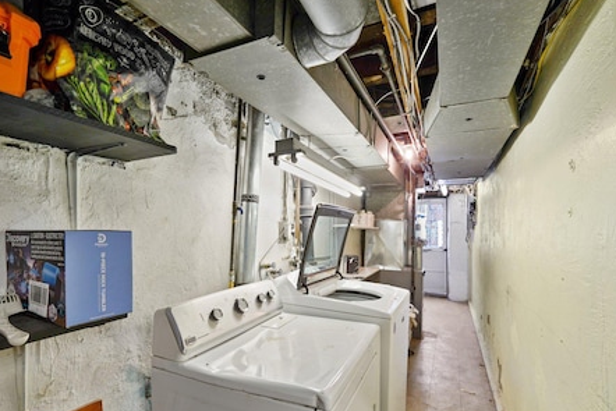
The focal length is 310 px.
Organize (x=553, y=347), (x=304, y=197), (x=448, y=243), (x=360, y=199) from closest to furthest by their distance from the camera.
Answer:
(x=553, y=347), (x=304, y=197), (x=360, y=199), (x=448, y=243)

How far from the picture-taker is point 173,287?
1463mm

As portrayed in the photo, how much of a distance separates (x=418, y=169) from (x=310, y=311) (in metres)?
3.81

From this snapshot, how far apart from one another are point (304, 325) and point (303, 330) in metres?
0.08

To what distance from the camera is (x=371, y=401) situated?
4.52 feet

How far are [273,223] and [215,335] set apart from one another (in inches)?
48.6

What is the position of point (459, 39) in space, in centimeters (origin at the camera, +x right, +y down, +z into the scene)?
(59, -64, 133)

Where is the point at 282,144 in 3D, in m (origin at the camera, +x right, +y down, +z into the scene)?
(-0.17, -0.36, 1.89)

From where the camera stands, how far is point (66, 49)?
817mm

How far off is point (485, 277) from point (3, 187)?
457 centimetres

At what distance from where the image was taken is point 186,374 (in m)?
1.04

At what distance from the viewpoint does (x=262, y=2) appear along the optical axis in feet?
4.13

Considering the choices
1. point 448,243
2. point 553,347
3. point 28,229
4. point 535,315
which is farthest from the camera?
point 448,243

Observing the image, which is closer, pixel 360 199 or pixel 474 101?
pixel 474 101

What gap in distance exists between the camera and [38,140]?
976 mm

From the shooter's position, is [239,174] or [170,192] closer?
[170,192]

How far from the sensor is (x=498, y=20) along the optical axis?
121 centimetres

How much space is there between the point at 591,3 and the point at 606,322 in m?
1.04

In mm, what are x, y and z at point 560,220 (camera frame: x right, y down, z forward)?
(1058, 78, 1360)

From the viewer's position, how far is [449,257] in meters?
6.90

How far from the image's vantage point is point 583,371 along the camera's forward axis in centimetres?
103

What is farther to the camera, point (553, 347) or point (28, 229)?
point (553, 347)

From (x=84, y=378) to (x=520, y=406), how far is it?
7.83 ft
